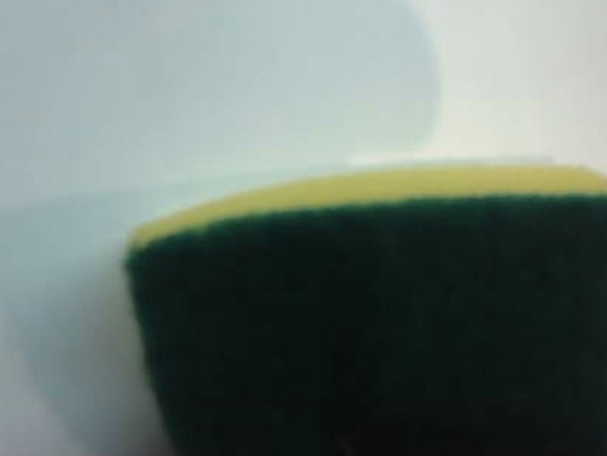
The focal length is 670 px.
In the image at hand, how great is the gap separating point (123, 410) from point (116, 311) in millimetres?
13

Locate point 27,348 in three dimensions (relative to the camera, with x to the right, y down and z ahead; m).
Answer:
(-0.035, 0.015, 0.090)

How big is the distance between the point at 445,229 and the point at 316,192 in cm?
2.8

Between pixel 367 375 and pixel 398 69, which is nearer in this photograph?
pixel 367 375

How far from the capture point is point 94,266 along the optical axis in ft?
0.302

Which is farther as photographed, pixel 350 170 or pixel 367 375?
pixel 350 170

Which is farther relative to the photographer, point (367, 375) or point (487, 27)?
point (487, 27)

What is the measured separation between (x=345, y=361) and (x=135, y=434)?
36 millimetres

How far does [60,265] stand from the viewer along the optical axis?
0.091m

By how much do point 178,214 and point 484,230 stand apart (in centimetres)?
4.2

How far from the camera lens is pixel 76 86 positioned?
3.59 inches

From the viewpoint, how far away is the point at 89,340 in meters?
0.092

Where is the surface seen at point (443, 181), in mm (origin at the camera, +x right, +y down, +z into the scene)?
(22, -7, 103)

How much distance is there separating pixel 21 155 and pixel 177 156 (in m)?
0.019

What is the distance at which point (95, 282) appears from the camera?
0.092 metres

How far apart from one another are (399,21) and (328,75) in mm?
15

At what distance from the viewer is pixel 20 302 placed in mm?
90

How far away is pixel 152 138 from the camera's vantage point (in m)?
0.094

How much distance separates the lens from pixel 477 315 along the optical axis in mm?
75

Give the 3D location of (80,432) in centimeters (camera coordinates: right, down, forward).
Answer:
(-2.8, 2.6, 9.2)

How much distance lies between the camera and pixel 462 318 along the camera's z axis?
0.245 ft
